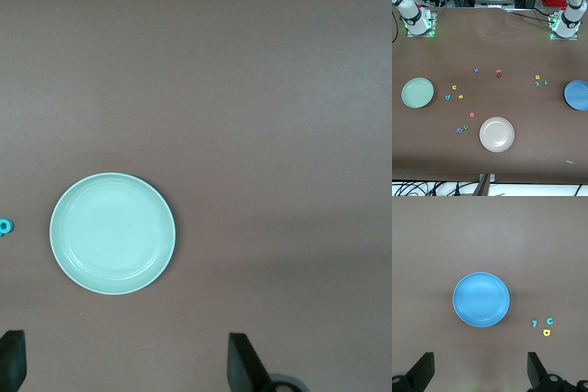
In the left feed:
How far to the left or right of where the gripper is pointing is the green plate at (111, 233)? Report lengths in mm. Number only. Use signs: + is right.
-52
how far do I still have to push forward to be even with the green plate at (111, 233)
Report lengths in mm. Number only.
403
